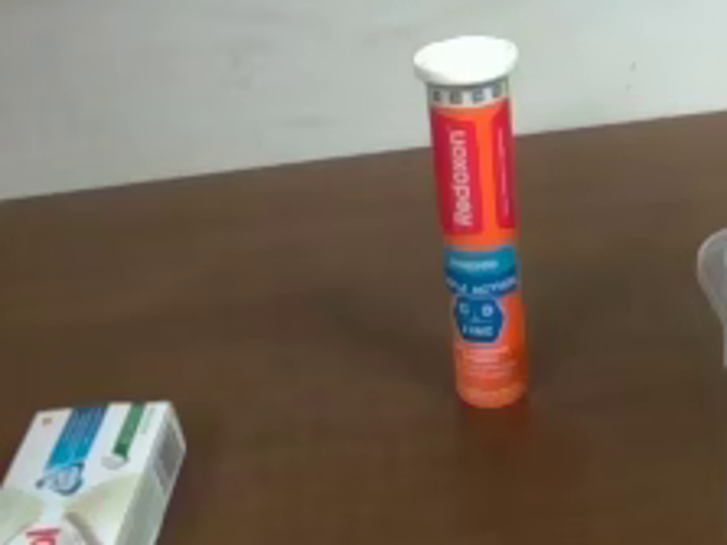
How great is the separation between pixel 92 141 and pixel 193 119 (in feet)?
0.20

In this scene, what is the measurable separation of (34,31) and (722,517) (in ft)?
1.46

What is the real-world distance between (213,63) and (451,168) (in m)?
0.29

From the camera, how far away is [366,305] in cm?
48.0

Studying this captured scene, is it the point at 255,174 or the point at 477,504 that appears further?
the point at 255,174

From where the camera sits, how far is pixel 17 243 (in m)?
0.58

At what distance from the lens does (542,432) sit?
38.7cm

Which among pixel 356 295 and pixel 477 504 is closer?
pixel 477 504

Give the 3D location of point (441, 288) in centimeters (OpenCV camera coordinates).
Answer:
(3.6, 0.8, 48.6)

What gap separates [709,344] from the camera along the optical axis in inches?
16.48

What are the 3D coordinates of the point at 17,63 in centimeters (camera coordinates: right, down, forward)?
(-19.1, -11.5, 60.3)

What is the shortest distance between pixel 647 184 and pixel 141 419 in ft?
0.98

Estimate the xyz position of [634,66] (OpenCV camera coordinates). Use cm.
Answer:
(15.6, -11.8, 60.6)

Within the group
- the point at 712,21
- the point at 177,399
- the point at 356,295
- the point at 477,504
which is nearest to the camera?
the point at 477,504

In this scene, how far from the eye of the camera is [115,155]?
629 millimetres

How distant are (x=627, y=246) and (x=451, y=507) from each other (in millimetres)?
192

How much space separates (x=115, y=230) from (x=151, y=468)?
0.801 ft

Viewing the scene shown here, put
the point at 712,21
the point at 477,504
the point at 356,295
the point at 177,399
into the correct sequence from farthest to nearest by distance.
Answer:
1. the point at 712,21
2. the point at 356,295
3. the point at 177,399
4. the point at 477,504

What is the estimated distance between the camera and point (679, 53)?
0.60 meters

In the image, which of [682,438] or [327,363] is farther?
[327,363]

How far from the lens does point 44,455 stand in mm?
372

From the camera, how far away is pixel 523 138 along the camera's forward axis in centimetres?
61.8

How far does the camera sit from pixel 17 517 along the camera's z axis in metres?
0.34
